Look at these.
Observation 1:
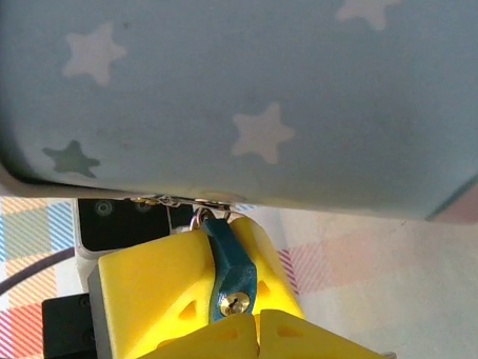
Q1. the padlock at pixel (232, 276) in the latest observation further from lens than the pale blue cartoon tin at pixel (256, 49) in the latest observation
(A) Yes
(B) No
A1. (A)

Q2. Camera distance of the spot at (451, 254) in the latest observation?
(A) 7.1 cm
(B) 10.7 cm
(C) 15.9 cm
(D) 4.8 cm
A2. (C)

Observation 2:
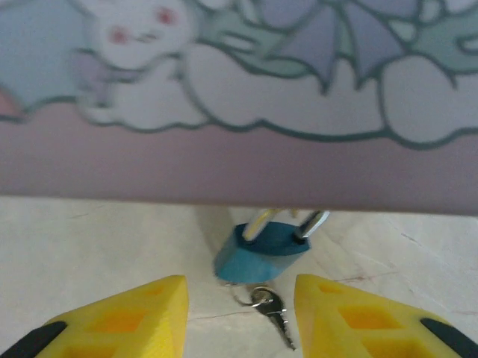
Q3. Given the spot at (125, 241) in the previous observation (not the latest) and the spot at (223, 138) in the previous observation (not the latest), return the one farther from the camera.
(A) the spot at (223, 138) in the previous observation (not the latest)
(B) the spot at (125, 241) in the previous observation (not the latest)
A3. (B)

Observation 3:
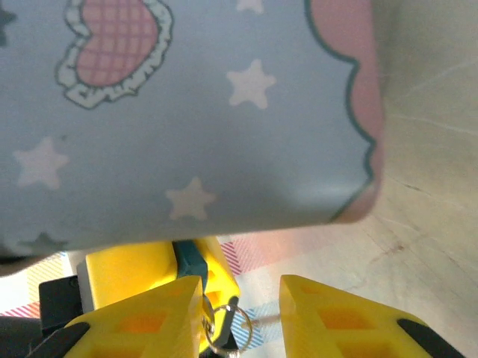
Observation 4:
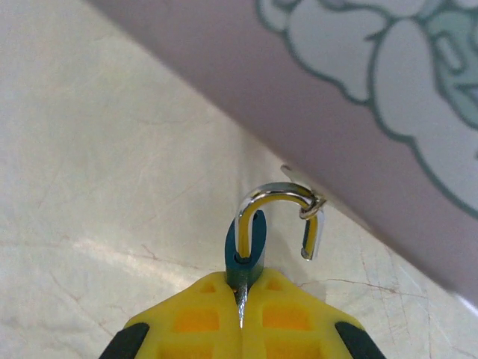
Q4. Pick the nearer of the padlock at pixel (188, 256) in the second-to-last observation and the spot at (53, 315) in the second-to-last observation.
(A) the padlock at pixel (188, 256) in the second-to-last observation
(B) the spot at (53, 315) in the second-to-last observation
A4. (A)

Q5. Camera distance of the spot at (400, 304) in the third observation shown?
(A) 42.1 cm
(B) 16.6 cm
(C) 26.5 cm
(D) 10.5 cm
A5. (D)

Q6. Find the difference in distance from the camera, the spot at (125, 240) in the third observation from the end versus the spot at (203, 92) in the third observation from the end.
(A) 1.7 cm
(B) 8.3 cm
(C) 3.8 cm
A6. (B)

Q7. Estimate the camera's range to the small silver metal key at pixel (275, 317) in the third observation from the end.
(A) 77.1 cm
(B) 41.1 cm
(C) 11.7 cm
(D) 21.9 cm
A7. (C)

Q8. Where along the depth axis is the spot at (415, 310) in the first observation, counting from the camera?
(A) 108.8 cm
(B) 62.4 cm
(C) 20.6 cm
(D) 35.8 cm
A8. (C)

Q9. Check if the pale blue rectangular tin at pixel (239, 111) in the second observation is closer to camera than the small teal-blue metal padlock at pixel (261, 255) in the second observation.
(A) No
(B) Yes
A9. (B)

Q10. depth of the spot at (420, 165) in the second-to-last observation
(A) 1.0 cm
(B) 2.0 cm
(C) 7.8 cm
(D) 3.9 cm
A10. (C)

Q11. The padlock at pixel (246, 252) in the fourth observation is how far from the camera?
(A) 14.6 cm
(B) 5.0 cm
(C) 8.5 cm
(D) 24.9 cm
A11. (C)

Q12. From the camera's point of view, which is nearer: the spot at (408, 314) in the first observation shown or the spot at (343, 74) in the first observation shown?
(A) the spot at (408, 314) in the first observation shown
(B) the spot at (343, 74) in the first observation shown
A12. (B)

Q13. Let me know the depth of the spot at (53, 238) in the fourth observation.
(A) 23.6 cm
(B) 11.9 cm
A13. (B)

